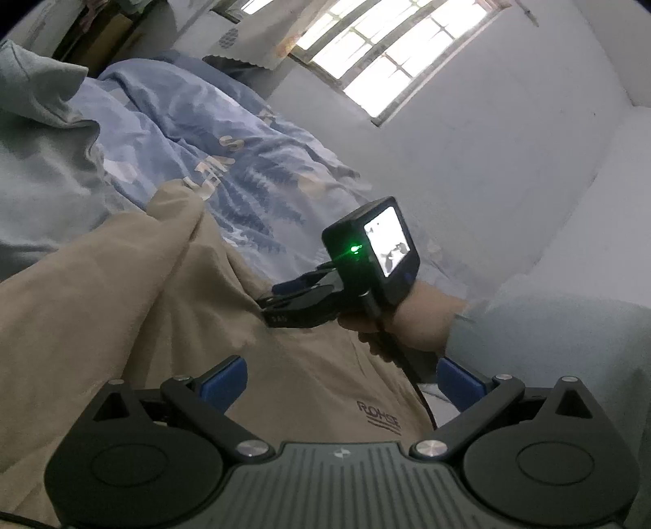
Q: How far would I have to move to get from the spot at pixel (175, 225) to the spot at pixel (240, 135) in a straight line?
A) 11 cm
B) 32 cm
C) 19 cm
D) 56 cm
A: D
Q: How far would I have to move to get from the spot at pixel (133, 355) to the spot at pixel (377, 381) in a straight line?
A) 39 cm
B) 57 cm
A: A
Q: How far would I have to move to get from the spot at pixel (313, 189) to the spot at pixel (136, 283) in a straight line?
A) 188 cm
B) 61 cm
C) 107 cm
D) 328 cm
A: B
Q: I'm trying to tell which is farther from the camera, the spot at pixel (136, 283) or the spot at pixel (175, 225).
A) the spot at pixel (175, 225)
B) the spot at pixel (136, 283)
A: A
